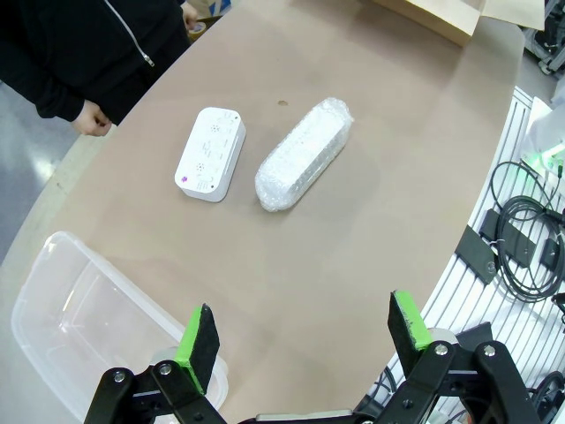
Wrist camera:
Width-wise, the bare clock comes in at 8.0 cm.
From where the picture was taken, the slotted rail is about 53.3 cm away.
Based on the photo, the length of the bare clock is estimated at 14.2 cm.
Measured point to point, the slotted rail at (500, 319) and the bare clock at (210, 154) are 64.4 cm apart.
